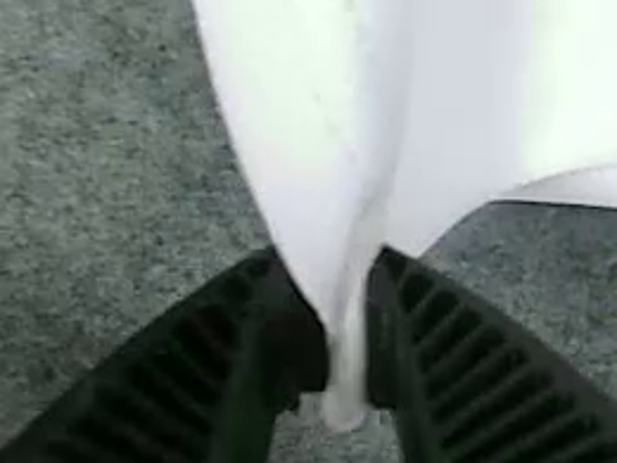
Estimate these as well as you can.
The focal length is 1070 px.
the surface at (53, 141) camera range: 166 millimetres
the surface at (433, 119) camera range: 146 millimetres
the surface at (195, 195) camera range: 169 millimetres
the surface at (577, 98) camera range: 146 millimetres
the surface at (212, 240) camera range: 174 millimetres
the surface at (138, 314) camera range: 183 millimetres
